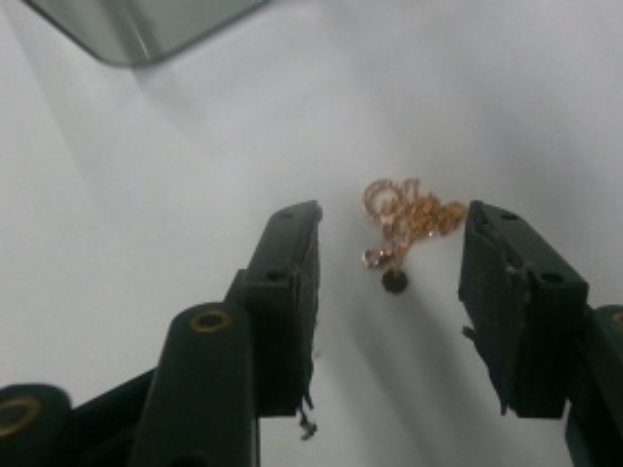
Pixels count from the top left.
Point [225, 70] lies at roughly 144 millimetres from the camera.
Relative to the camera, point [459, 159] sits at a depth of 135 millimetres.
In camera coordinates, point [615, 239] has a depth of 128 millimetres.
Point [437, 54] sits 138 millimetres from the camera.
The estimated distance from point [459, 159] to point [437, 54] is 32 millimetres.
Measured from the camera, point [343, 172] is 138 millimetres away.
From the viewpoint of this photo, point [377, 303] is 133 millimetres away.
